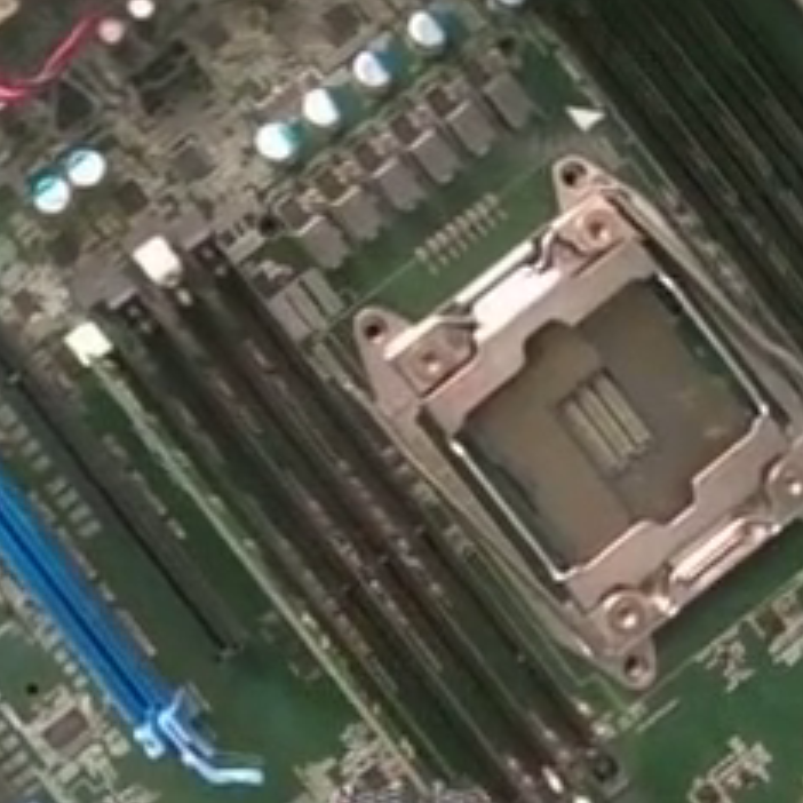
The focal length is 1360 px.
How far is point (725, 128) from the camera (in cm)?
29.8
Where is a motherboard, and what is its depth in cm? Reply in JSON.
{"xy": [447, 362], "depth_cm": 29.2}
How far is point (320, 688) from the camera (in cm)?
29.6
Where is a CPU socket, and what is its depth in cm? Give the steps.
Location: (633, 437)
Opposite edges: (495, 265), (732, 567)
Size in the image = sqrt((732 - 495)^2 + (567 - 265)^2) = 384 px
Actual size: about 8.4 cm
Distance = focal length * actual size / size in the image = 1360 * 8.4 / 384 = 29.8 cm
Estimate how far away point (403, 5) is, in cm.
30.1
